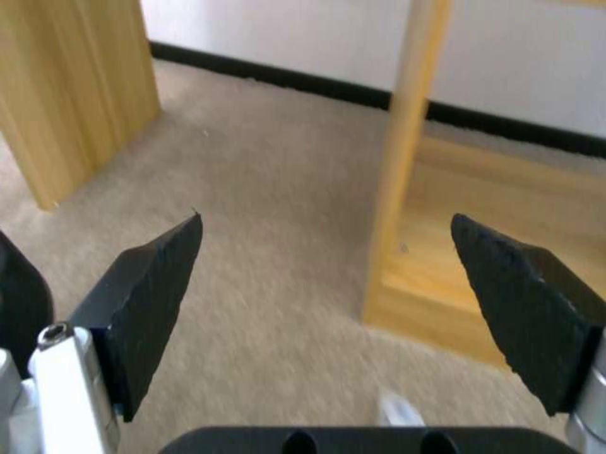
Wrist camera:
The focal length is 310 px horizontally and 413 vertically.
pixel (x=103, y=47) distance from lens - 27.4 inches
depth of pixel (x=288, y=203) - 28.5 inches
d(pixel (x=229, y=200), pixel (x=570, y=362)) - 27.3 inches
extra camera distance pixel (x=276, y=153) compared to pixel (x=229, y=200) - 4.6 inches
